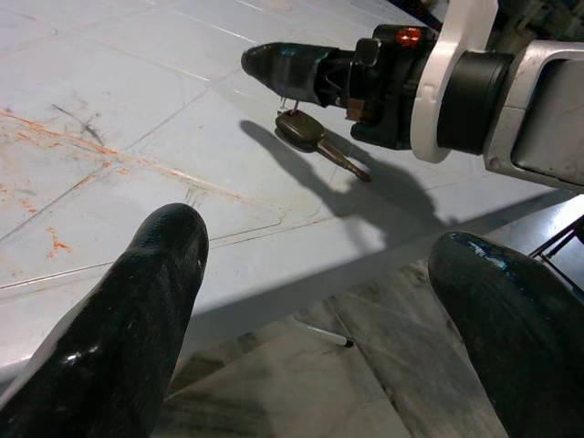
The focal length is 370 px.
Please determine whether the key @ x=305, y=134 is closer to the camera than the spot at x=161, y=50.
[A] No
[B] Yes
B
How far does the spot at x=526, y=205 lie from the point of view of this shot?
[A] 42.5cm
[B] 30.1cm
B
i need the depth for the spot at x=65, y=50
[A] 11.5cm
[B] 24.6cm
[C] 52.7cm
B
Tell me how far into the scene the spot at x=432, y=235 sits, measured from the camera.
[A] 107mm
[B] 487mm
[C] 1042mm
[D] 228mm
D
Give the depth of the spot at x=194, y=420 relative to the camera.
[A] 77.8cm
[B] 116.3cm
A
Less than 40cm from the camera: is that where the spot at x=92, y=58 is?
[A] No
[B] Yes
B
